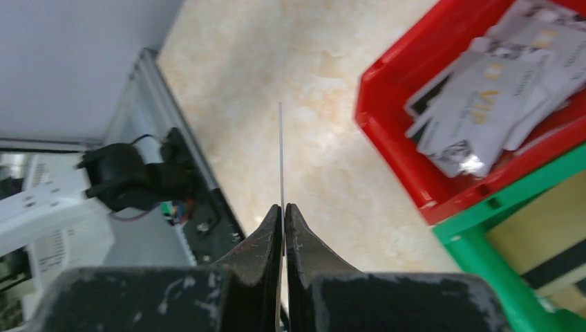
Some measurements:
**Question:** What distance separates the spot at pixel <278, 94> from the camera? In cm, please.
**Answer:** 38.6 cm

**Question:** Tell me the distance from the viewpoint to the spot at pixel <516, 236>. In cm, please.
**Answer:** 22.1 cm

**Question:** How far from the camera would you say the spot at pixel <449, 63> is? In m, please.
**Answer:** 0.248 m

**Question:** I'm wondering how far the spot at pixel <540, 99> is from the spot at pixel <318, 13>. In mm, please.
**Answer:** 240 mm

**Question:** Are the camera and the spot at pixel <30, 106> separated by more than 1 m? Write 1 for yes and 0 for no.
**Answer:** 0

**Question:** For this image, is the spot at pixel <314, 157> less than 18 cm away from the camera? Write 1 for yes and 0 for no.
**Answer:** 0

